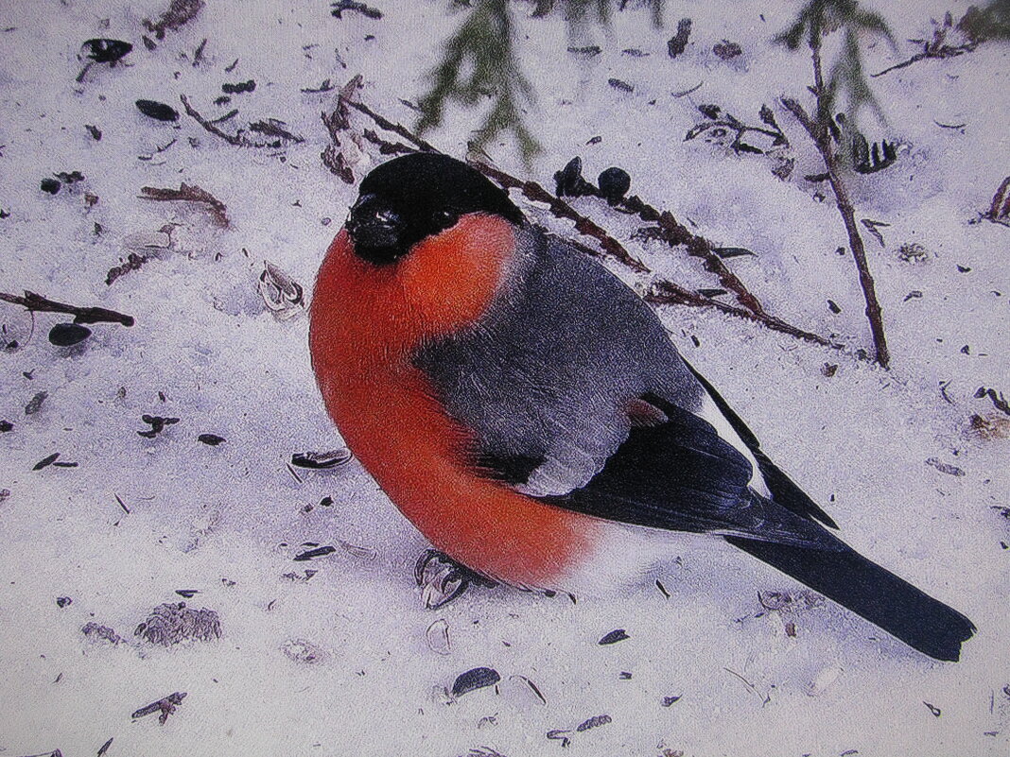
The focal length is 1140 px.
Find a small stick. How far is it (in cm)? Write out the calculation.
Pixel: (605, 241)
Edge pixels: (351, 104), (844, 346)
Span in the image = √((844 − 351)² + (346 − 104)²) = 549 px
Real span ≈ 12.5 cm
Distance from the camera = focal length × real span / span in the image = 1140 × 12.5 / 549 = 26.0 cm
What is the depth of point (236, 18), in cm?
29.3
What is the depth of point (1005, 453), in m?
0.240
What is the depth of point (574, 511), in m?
0.206
